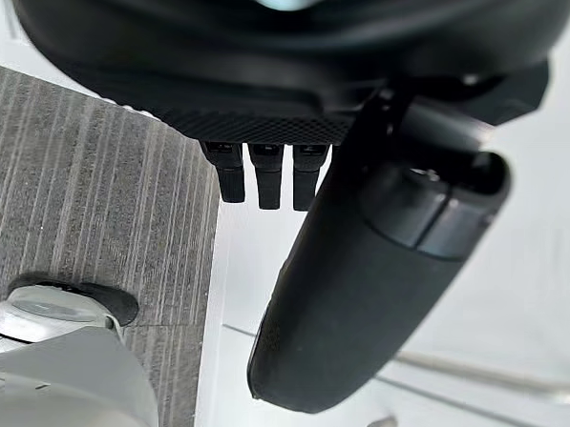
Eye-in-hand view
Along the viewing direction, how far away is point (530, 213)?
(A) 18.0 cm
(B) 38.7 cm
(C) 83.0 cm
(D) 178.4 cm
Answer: (A) 18.0 cm
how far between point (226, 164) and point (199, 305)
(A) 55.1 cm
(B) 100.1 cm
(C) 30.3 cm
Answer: (A) 55.1 cm
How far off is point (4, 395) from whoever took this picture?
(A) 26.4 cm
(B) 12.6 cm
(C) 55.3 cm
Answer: (B) 12.6 cm
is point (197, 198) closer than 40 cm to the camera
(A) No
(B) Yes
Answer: (A) No
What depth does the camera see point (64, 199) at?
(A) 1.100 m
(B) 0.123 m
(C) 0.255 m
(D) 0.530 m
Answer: (D) 0.530 m
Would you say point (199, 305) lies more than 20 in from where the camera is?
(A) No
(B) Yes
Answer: (B) Yes
